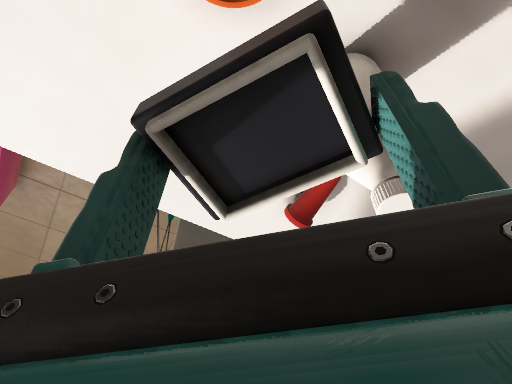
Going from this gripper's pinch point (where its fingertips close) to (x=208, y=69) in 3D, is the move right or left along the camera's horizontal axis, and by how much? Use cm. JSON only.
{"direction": "left", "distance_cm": 1.9}

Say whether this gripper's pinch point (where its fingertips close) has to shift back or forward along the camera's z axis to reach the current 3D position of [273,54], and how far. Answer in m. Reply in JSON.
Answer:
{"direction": "back", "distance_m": 0.038}

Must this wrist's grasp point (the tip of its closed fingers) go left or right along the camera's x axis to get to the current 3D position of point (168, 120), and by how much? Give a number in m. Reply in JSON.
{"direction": "left", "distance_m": 0.033}

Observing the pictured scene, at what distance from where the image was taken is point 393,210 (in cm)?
25.0

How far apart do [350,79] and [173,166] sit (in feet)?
0.247

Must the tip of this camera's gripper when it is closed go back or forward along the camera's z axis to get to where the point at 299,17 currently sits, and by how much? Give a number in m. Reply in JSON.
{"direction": "back", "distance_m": 0.035}

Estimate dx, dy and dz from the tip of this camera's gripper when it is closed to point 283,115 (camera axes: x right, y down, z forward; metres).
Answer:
(0.007, 0.001, -0.020)

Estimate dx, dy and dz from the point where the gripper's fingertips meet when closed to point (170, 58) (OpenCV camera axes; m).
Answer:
(-0.096, -0.117, 0.243)

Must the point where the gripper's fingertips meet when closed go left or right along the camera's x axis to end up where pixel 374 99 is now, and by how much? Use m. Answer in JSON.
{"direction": "right", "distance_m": 0.041}

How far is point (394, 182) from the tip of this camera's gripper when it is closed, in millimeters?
138

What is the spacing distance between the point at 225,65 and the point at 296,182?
53 mm

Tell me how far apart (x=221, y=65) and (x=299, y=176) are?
0.177 feet

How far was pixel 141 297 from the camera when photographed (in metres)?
0.065

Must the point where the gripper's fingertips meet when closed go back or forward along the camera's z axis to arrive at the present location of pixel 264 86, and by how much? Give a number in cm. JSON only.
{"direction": "back", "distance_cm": 2.7}

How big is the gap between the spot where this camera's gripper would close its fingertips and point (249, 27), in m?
0.262

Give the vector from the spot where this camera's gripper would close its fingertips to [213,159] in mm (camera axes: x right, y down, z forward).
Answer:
(-20, 16, -7)

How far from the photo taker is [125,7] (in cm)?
36.0

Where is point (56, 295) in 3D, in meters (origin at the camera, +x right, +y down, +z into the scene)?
(-0.039, 0.020, 0.070)

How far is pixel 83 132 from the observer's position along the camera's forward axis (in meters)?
0.455

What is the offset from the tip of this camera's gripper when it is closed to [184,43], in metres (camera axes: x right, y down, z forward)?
(-0.079, -0.129, 0.232)
